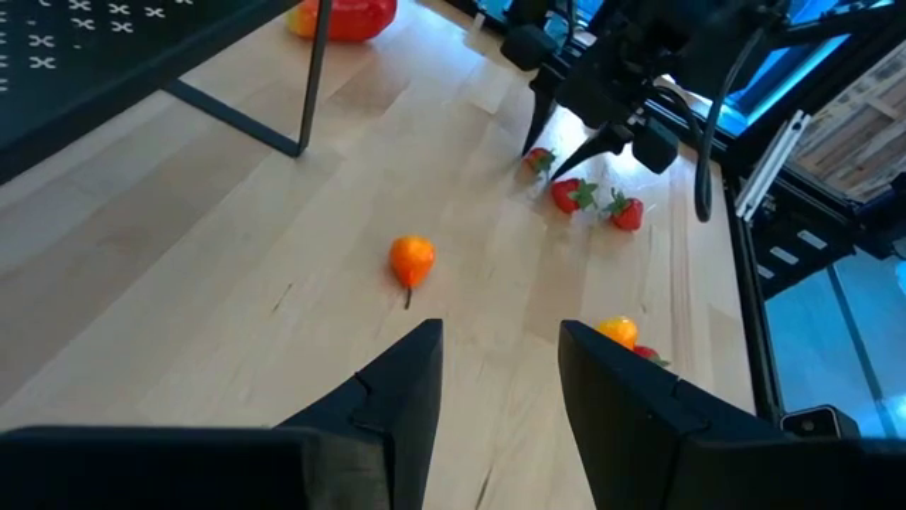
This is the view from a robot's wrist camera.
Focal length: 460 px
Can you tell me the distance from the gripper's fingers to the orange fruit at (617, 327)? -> 27.7 cm.
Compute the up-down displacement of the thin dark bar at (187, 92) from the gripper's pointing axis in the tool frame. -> Up: 5.7 cm.
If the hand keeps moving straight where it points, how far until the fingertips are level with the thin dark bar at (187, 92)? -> 28.4 cm.
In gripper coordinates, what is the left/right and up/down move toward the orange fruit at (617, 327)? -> Right: 11.5 cm, down: 11.7 cm.
